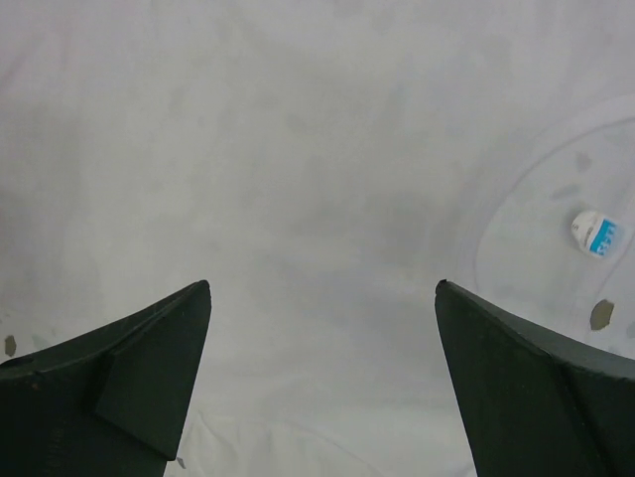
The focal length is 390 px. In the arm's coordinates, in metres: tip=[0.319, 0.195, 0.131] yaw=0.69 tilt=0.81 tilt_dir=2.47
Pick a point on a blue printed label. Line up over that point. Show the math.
Blue printed label: pixel (602, 240)
Going straight down, the gripper lands at: (360, 255)
Offset right in the image: about 0.148 m
Offset up in the image: about 0.013 m
Image right, in the arm's axes = (cos(yaw), sin(yaw)) = (cos(0.69), sin(0.69)) = (0.771, 0.637)
Image up, in the arm's axes = (-sin(yaw), cos(yaw)) = (-0.637, 0.771)
Move = offset right * image right + offset up * image up = 0.148 * (0.771, 0.637) + 0.013 * (-0.637, 0.771) = (0.106, 0.104) m
New position = tip + move = (0.319, 0.195) + (0.106, 0.104) = (0.425, 0.299) m
Distance to move = sqrt(0.106^2 + 0.104^2) = 0.148 m
Lined up before moving (within 0.02 m)? 0.148 >= 0.02, so no
